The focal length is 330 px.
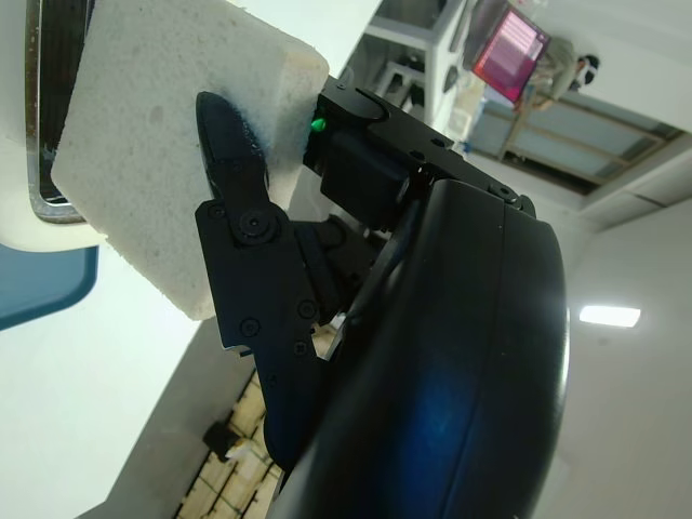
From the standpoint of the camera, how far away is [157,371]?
2.032 feet

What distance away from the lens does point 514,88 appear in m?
1.507

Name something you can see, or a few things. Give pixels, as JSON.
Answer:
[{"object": "bread", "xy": [161, 120]}]

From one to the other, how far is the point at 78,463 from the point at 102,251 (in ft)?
1.382

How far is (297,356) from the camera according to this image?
0.070 metres

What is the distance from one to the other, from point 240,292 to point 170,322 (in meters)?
0.588

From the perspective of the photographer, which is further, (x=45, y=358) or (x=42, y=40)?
(x=45, y=358)

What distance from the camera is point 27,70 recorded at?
0.422 ft

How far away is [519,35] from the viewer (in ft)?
4.745

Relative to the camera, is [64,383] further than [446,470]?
Yes

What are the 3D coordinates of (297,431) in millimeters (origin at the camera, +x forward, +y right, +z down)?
(66, -8, 36)

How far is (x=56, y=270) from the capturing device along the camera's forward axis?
13.72 inches

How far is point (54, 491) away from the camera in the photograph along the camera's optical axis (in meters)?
0.519

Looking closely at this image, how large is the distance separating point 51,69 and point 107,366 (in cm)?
49.3

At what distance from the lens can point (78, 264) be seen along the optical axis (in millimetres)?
368

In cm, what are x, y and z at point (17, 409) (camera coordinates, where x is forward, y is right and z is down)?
(38.6, -39.1, 18.9)

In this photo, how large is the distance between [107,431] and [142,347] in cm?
18.2

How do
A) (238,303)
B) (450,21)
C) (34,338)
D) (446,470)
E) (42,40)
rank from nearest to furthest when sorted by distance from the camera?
(446,470)
(238,303)
(42,40)
(34,338)
(450,21)
